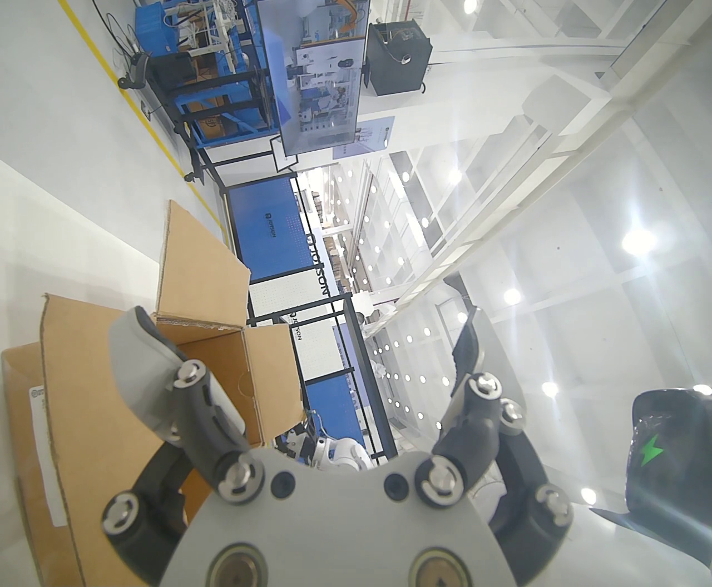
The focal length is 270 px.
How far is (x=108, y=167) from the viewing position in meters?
1.330

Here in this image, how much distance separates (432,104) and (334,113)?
1.535m

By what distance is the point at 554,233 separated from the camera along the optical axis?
4297 millimetres

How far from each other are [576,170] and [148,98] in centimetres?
581.1

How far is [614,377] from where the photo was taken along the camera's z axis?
3769 mm

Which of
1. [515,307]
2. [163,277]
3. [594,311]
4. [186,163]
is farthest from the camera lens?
[515,307]

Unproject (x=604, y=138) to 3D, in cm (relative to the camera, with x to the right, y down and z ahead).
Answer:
(403.2, -244.0, 369.4)

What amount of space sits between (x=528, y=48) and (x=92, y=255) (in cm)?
500.5

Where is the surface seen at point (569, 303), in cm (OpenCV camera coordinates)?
(373.8, 8.0, 418.4)

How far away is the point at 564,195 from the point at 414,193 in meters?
2.604

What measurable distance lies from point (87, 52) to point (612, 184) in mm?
6112

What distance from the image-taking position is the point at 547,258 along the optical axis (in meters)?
4.394

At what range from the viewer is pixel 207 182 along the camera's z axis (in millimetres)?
3058

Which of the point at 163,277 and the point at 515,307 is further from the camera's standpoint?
the point at 515,307

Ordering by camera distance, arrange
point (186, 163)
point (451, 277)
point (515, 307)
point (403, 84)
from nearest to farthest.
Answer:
point (186, 163) → point (403, 84) → point (515, 307) → point (451, 277)

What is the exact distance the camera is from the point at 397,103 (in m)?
3.148

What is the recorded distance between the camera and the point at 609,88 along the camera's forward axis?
10.280 ft

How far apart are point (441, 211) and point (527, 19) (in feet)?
9.943

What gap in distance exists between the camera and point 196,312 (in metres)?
0.308

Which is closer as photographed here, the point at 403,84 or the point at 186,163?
the point at 186,163

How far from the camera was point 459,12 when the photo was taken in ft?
10.655

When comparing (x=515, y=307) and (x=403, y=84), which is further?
(x=515, y=307)

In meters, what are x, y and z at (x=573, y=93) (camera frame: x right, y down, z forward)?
(3.033, -2.665, 3.145)
